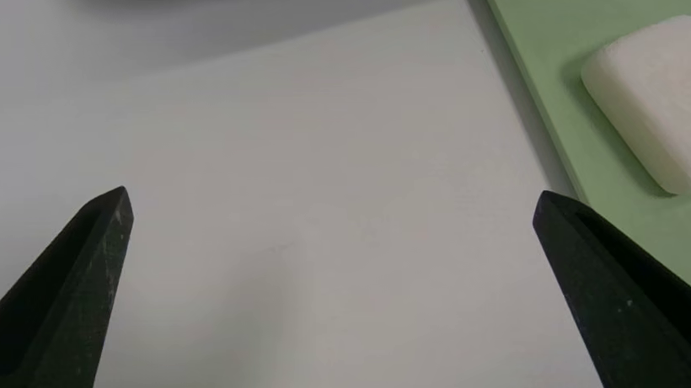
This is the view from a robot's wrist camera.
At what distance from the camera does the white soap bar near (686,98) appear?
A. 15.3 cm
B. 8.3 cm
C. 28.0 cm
C
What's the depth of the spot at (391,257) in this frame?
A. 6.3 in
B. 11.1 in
B
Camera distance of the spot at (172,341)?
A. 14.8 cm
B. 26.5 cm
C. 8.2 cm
B
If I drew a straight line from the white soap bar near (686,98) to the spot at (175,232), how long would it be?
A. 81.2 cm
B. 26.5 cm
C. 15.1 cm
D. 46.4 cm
B
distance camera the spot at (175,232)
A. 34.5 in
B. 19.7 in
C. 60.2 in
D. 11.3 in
D
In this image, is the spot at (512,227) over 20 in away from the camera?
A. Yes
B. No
B
